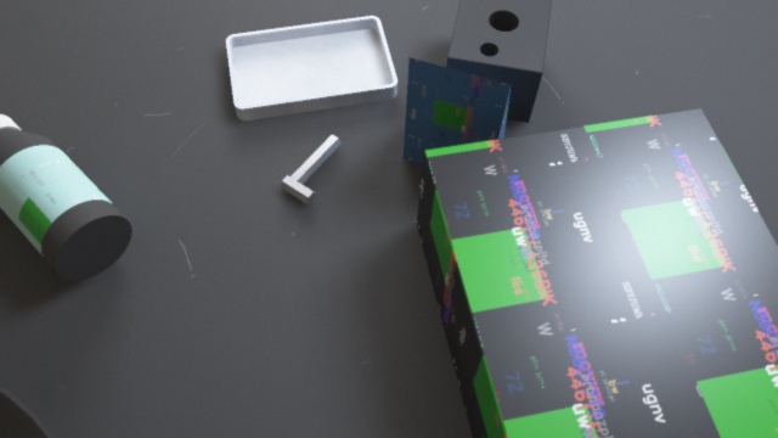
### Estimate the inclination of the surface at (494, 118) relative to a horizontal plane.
90 deg

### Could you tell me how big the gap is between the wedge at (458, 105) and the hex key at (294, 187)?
4.2 cm

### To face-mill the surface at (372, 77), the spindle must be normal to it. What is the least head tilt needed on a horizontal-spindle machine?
90 deg

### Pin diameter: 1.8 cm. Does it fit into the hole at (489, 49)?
no

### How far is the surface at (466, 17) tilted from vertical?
90 deg

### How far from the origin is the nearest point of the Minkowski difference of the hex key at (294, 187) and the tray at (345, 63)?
2.8 cm

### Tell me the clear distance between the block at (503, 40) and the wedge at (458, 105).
0.9 cm

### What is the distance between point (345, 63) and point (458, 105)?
13.4 cm

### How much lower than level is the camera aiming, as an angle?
58 deg

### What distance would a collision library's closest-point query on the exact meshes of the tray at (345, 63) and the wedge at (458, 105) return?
2.4 cm

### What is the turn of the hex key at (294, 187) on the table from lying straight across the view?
54 deg

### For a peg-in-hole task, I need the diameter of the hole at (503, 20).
2.1 cm

